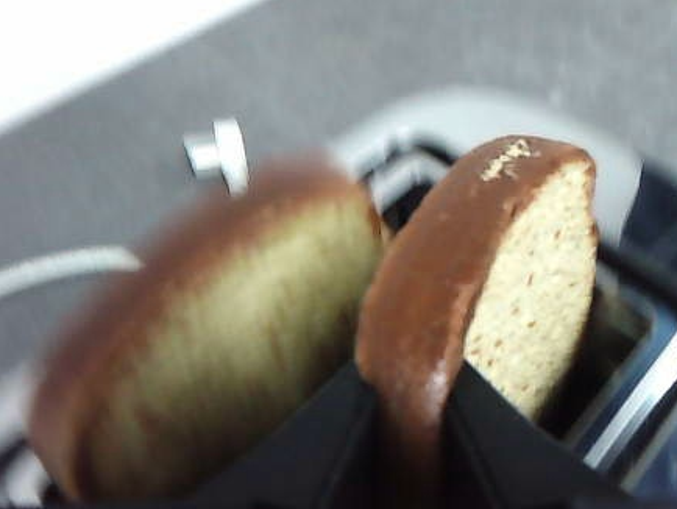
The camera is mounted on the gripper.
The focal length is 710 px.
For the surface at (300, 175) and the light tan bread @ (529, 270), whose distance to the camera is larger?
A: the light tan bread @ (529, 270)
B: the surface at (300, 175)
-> B
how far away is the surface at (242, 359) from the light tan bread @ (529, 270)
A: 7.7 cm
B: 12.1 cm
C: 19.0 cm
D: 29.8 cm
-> A
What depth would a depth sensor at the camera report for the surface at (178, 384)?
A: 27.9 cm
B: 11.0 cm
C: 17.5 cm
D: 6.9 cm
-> C
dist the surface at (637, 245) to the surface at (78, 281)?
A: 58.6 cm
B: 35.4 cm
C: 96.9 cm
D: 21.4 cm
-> B
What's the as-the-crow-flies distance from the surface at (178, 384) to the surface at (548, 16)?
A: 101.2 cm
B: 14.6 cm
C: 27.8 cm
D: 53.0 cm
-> D
